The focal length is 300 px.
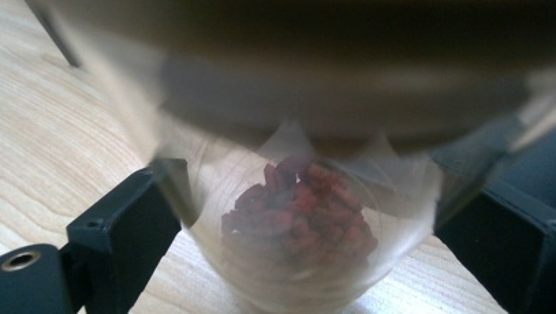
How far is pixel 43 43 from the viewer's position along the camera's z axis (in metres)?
0.273

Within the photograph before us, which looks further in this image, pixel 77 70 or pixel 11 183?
pixel 77 70

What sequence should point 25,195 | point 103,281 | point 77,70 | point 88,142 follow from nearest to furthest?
1. point 103,281
2. point 25,195
3. point 88,142
4. point 77,70

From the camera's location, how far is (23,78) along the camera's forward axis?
0.244 metres

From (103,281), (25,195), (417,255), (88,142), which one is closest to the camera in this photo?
(103,281)

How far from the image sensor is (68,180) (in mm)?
187

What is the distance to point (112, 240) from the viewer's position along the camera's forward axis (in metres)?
0.063

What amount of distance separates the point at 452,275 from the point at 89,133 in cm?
24.4

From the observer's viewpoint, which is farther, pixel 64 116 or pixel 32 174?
pixel 64 116

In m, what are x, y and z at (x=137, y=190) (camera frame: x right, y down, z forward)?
(-0.035, 0.008, 0.075)

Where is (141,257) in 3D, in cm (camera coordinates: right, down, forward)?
(-3.4, 2.5, 7.4)

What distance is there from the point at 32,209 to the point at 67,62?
144 mm

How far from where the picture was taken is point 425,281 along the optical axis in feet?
0.496

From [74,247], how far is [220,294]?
0.097 m

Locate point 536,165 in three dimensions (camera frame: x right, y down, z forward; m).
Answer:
(0.164, 0.006, 0.186)

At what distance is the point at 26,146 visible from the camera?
0.667ft

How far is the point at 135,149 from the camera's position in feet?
0.659

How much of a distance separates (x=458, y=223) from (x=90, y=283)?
93 mm

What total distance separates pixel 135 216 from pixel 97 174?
0.144m

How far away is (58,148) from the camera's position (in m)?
0.202

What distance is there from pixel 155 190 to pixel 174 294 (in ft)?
0.308

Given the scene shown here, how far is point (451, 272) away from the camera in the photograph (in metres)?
0.154
